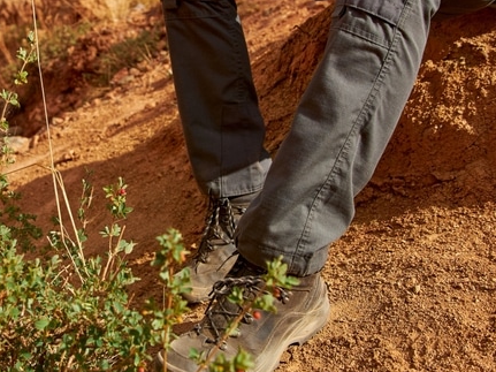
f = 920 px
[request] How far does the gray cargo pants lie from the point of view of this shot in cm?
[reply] Depth: 139 centimeters.
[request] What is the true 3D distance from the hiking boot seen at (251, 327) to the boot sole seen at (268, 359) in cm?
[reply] I'd say 6 centimeters.
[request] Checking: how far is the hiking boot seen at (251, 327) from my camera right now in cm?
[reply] 150 centimeters, roughly.
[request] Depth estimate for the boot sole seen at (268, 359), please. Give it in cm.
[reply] That's 150 centimeters.
